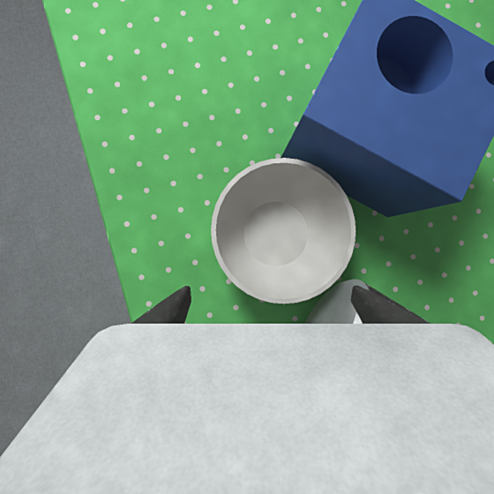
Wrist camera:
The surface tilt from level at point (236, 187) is 75°.
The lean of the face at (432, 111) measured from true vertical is 90°.
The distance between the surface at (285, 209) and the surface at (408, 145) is 3.5 inches.
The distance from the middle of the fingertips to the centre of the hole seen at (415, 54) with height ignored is 5.8 inches.
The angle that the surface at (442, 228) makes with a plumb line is 90°.
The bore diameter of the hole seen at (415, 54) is 1.7 inches.
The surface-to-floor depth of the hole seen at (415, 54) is 1.3 inches.
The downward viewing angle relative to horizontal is 87°.
